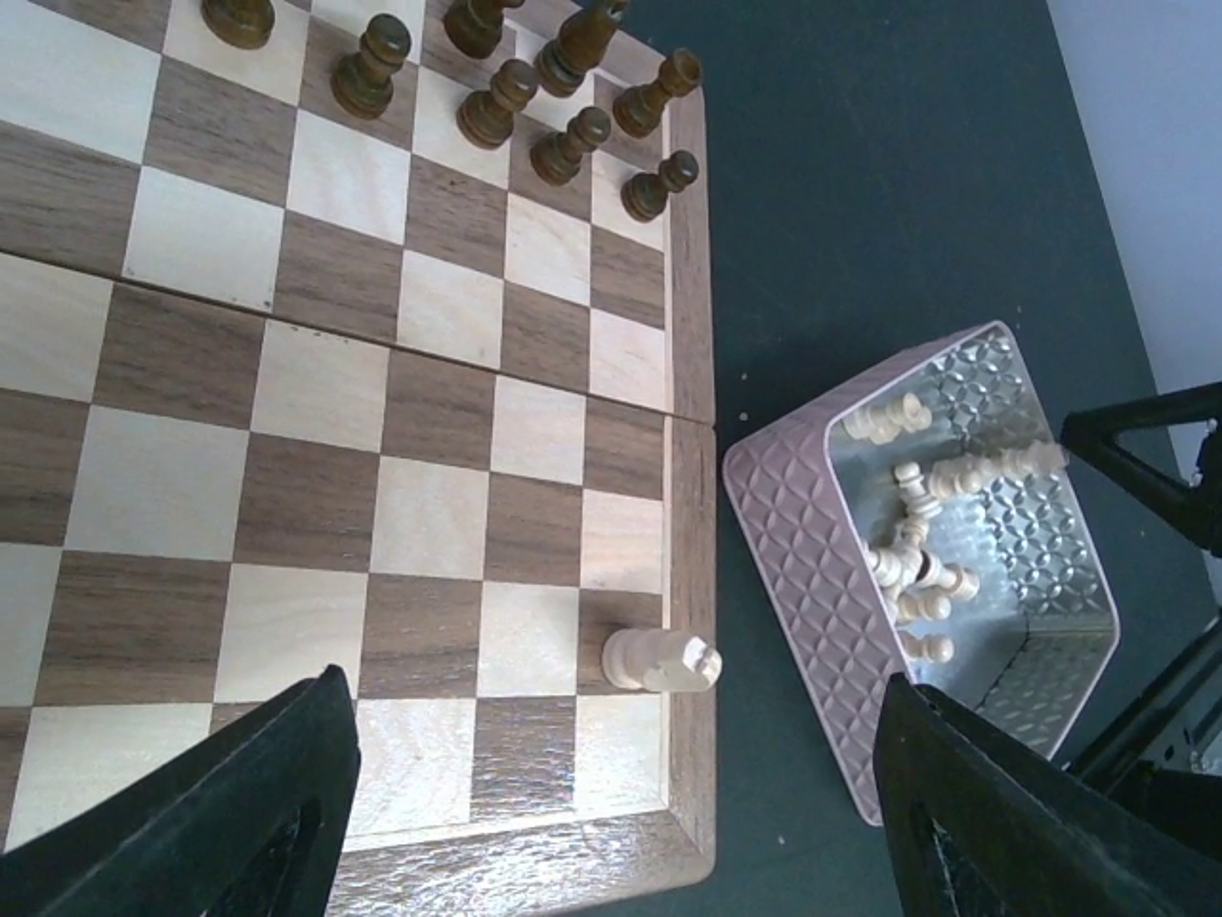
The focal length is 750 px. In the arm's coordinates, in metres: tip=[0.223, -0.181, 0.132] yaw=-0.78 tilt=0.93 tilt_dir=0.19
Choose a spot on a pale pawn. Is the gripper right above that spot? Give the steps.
Pale pawn: pixel (655, 660)
Going straight down, the gripper lands at: (357, 700)
Offset right in the picture: about 0.069 m
Offset up in the picture: about 0.010 m
Picture right, in the arm's axes = (cos(yaw), sin(yaw)) = (cos(-0.78), sin(-0.78)) = (0.711, -0.703)
Picture up, in the arm's axes = (-sin(yaw), cos(yaw)) = (0.703, 0.711)
Move = offset right * picture right + offset up * picture up = 0.069 * (0.711, -0.703) + 0.010 * (0.703, 0.711) = (0.056, -0.041) m
Target = tip + move = (0.223, -0.181) + (0.056, -0.041) = (0.279, -0.222) m
Length of the move = sqrt(0.056^2 + (-0.041)^2) = 0.069 m
Lined up (within 0.02 m)? 0.069 >= 0.02, so no
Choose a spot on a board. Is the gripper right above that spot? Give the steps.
Board: pixel (358, 392)
Going straight down, the gripper lands at: (357, 700)
Offset right in the picture: about -0.008 m
Offset up in the picture: about 0.074 m
Picture right, in the arm's axes = (cos(yaw), sin(yaw)) = (cos(-0.78), sin(-0.78)) = (0.711, -0.703)
Picture up, in the arm's axes = (-sin(yaw), cos(yaw)) = (0.703, 0.711)
Move = offset right * picture right + offset up * picture up = -0.008 * (0.711, -0.703) + 0.074 * (0.703, 0.711) = (0.046, 0.058) m
Target = tip + move = (0.223, -0.181) + (0.046, 0.058) = (0.269, -0.123) m
Length of the move = sqrt(0.046^2 + 0.058^2) = 0.074 m
Lined up (within 0.02 m)? 0.074 >= 0.02, so no
